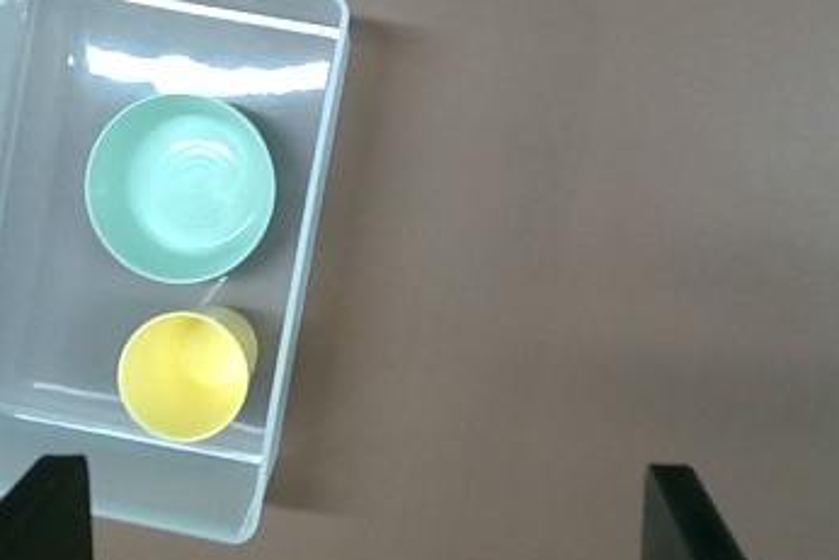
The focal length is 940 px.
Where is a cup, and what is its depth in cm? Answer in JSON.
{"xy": [187, 367], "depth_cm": 58.2}
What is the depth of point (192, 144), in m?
0.634
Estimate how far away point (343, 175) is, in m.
0.632
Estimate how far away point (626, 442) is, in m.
0.628
